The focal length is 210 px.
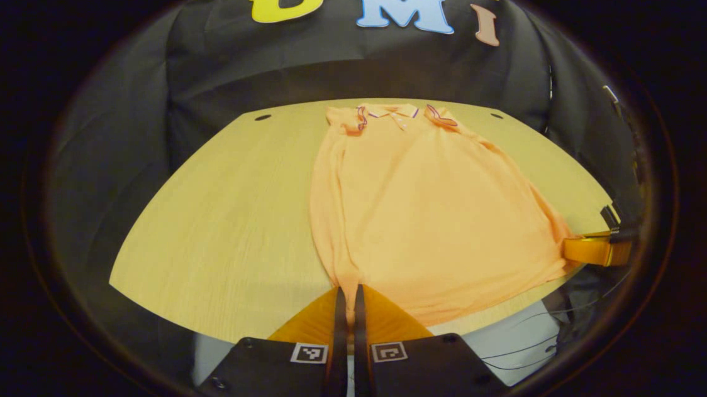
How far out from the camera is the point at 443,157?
31.0 cm

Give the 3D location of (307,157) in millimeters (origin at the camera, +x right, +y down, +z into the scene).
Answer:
(-79, -79, 332)

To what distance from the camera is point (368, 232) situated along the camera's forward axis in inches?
7.89

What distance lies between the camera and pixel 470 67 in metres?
0.56

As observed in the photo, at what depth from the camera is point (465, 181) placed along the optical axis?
0.859 ft

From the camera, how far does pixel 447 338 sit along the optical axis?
61mm

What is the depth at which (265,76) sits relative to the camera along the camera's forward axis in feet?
1.97

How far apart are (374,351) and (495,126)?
705 mm

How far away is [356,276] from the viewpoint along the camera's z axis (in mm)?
160

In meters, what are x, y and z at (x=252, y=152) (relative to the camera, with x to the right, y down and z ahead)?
(-0.206, -0.107, 0.367)

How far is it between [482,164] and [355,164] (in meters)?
0.23

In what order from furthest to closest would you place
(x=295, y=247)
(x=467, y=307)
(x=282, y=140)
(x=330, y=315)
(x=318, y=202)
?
1. (x=282, y=140)
2. (x=318, y=202)
3. (x=295, y=247)
4. (x=467, y=307)
5. (x=330, y=315)

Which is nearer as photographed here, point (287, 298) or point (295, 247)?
point (287, 298)

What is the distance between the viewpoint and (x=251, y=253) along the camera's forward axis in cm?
18.2

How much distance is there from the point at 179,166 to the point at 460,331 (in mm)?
1358

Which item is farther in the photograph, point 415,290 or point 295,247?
point 295,247

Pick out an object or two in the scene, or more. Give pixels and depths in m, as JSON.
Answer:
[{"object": "wooden table", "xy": [223, 222], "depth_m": 0.216}, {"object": "shirt", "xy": [424, 209], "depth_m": 0.222}]

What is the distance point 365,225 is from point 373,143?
212 mm
